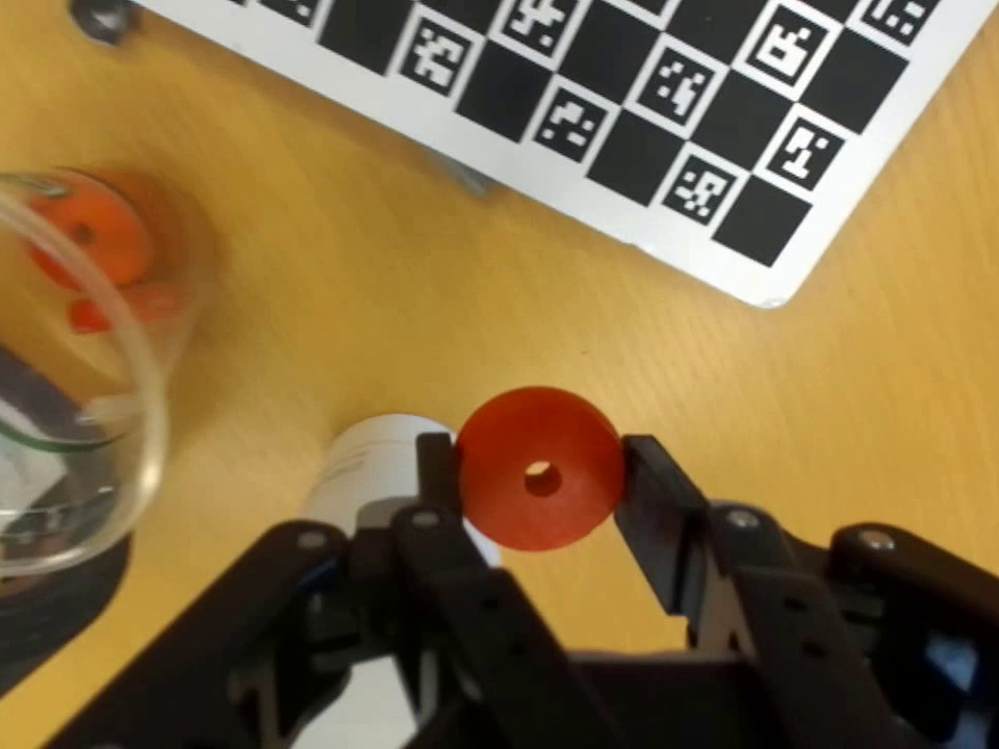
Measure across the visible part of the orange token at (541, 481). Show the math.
Real size ≈ 3.5 cm
Edge pixels: (537, 387), (545, 549)
Apparent size = √((545 - 537)² + (549 - 387)²) = 162 px
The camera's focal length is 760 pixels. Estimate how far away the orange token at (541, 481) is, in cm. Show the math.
Depth = focal length · real size / apparent size = 760 · 3.5 / 162 = 16.4 cm
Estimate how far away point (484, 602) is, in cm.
9.7
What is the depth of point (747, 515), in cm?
12.7
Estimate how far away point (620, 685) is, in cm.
9.1
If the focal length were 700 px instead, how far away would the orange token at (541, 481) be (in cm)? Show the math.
Depth = focal length · real size / apparent size = 700 · 3.5 / 162 = 15.1 cm
